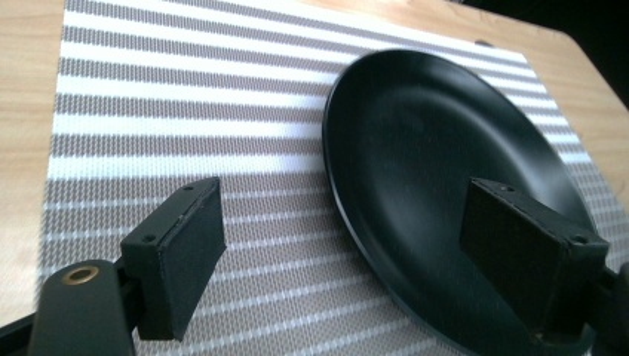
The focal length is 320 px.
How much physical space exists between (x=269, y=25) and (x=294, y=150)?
0.332 feet

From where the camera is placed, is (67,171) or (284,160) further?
(284,160)

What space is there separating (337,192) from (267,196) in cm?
3.6

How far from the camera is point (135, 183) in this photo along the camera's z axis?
14.0cm

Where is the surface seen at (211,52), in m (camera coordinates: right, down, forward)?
(-0.061, -0.075, 0.191)

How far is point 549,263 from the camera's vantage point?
0.07 metres

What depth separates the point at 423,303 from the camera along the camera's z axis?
16.0 cm

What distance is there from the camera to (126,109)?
6.05 inches

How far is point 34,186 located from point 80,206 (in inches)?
0.78

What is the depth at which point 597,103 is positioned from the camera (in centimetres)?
41.5

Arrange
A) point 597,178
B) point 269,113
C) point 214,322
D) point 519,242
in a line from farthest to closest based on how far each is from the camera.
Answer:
point 597,178
point 269,113
point 214,322
point 519,242

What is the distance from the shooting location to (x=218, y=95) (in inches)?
7.07

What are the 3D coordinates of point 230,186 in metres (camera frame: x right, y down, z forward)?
(-0.041, 0.004, 0.159)

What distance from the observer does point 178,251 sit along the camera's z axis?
0.07m

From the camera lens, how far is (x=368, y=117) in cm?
21.0

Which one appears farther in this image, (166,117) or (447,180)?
(447,180)

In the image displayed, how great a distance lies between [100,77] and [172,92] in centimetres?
3.3

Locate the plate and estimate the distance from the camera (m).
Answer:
(438, 162), 0.228 m
